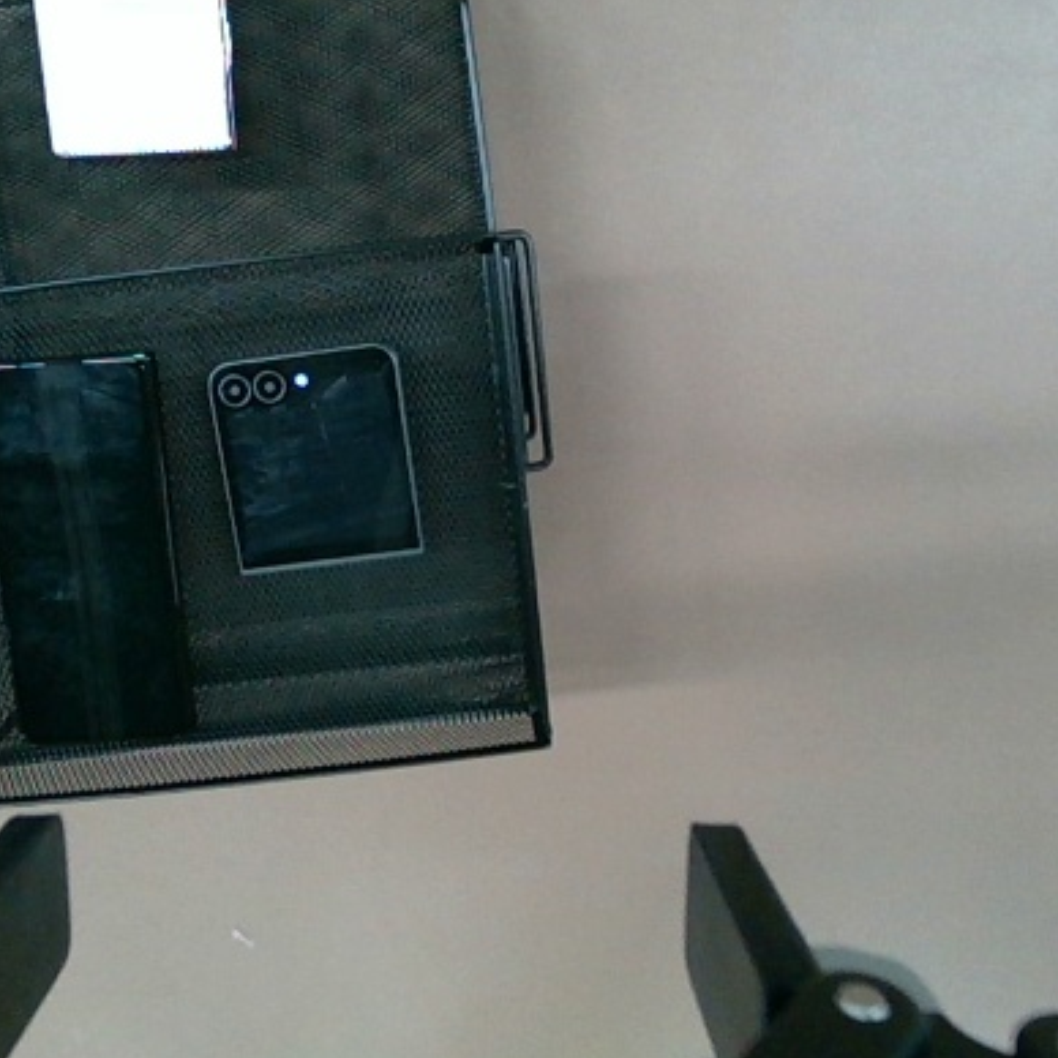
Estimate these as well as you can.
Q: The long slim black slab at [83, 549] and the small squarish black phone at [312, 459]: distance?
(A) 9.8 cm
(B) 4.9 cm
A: A
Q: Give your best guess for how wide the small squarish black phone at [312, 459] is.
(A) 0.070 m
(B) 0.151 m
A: A
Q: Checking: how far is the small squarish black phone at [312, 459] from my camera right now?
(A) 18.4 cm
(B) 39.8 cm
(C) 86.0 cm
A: B
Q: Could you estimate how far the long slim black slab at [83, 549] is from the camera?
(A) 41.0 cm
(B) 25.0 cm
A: A
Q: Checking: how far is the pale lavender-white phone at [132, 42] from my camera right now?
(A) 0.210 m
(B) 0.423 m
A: B
